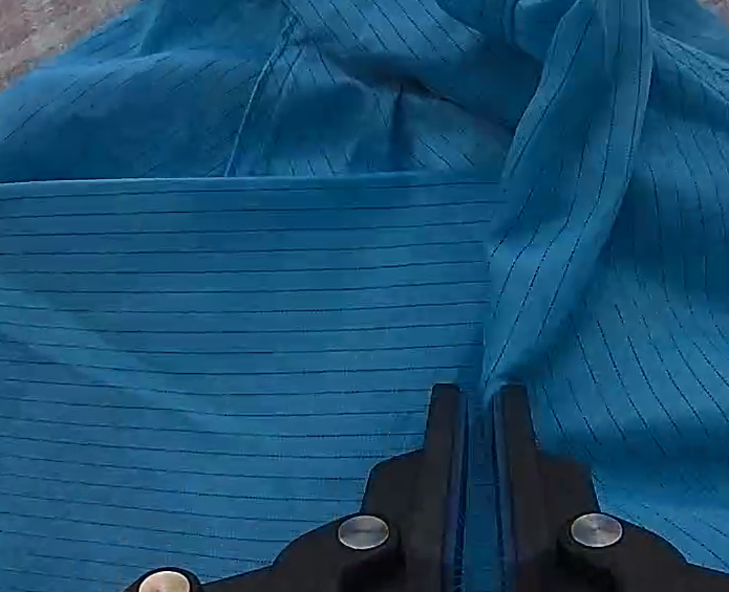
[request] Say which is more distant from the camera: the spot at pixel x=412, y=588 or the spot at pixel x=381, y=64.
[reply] the spot at pixel x=381, y=64
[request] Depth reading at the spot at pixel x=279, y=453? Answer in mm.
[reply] 143 mm
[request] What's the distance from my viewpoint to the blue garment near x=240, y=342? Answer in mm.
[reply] 151 mm
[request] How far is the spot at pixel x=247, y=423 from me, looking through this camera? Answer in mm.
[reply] 146 mm
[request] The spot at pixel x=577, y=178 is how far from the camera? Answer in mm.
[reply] 137 mm
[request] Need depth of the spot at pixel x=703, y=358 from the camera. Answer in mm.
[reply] 136 mm
